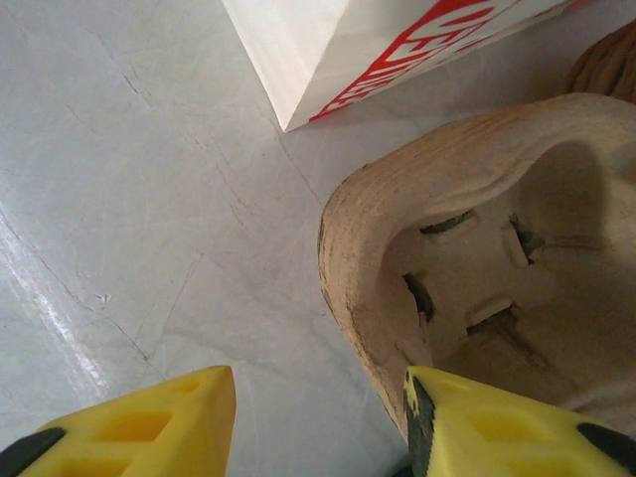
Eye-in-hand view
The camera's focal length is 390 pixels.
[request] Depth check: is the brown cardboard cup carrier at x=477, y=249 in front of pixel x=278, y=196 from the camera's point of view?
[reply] Yes.
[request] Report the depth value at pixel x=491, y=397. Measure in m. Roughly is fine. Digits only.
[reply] 0.07
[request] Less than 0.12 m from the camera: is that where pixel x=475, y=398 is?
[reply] Yes.
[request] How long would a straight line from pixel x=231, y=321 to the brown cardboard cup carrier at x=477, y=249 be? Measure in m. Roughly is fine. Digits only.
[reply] 0.12
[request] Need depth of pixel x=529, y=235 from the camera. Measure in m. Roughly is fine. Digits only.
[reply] 0.14
